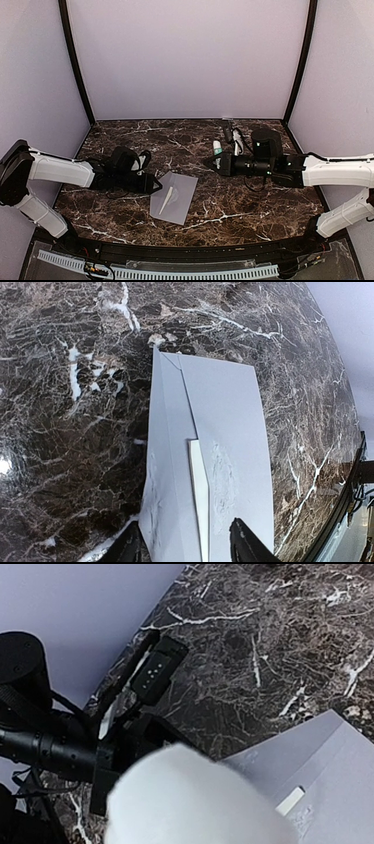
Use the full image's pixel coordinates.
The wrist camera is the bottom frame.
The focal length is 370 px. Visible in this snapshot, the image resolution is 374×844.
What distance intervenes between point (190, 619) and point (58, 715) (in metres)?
0.350

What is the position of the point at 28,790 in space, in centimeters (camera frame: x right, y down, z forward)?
(-31.2, 16.9, 68.0)

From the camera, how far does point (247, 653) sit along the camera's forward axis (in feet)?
1.510

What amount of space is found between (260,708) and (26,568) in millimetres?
492

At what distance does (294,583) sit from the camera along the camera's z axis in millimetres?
470

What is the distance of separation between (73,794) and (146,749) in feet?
1.058

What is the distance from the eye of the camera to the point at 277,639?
43.5 centimetres

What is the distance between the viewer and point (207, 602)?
591 millimetres

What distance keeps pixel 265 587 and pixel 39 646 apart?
35.2cm

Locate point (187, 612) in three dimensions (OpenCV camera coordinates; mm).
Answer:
(0, -155, 620)

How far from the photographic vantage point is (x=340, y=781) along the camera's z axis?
0.292 meters

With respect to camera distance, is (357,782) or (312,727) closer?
(357,782)

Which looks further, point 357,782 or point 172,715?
point 172,715

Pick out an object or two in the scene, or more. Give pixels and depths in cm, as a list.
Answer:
- envelope (352, 793): 27.8 cm

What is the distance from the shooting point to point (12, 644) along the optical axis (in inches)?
10.35

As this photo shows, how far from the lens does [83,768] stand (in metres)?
0.299

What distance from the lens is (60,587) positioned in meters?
0.647

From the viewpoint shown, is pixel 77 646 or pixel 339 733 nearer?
pixel 339 733
